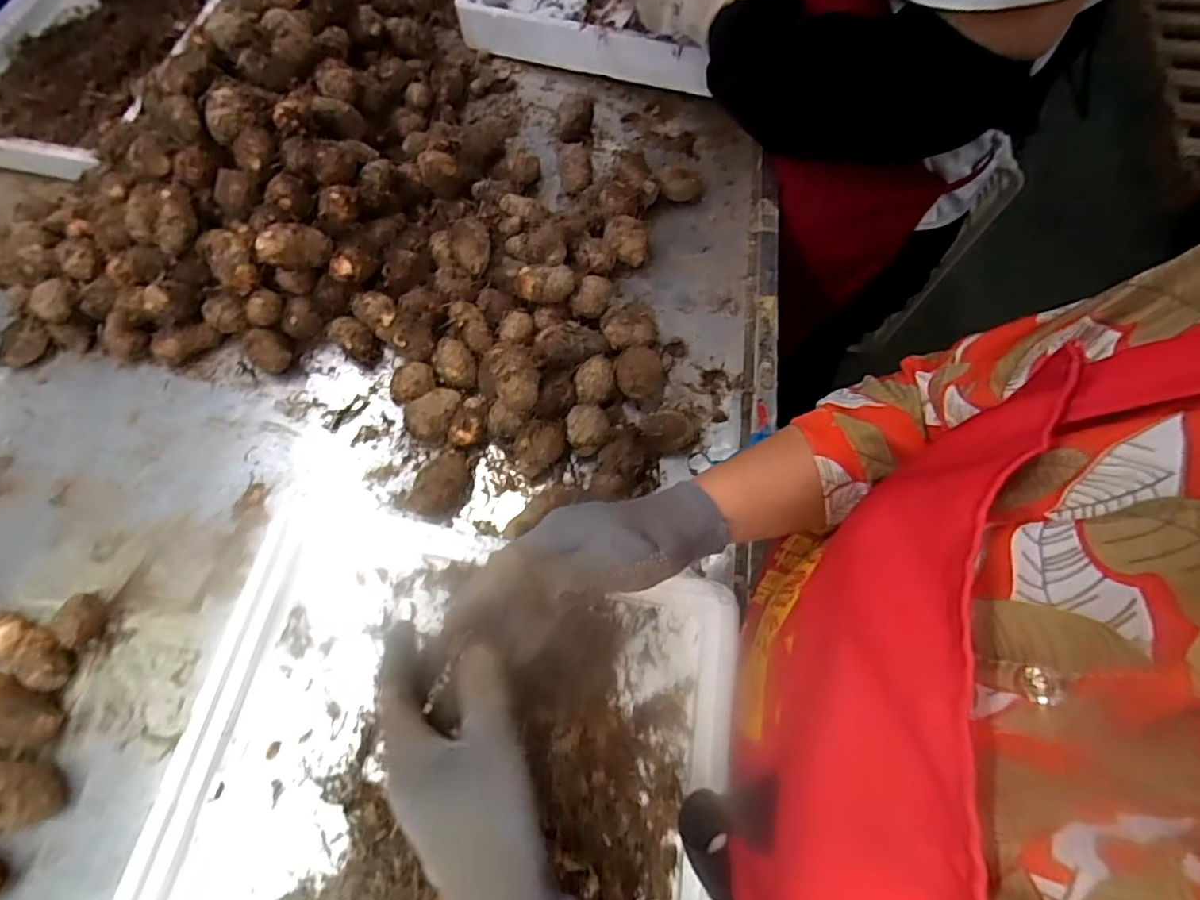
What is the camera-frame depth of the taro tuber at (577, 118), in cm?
70.2
